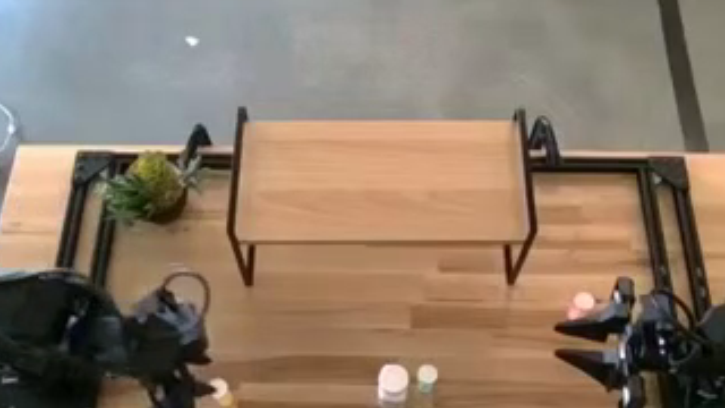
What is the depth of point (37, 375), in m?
0.898
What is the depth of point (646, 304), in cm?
81.8
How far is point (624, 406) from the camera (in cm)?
80.9
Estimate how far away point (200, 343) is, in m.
0.828
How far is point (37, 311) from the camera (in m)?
0.723
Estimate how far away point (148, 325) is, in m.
0.738
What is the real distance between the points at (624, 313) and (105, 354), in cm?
60.2
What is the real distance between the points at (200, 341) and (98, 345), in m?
0.117
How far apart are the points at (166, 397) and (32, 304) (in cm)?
18.8
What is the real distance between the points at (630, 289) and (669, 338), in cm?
11.3
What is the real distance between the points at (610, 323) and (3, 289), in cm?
68.5
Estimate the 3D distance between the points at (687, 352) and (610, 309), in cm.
9.9
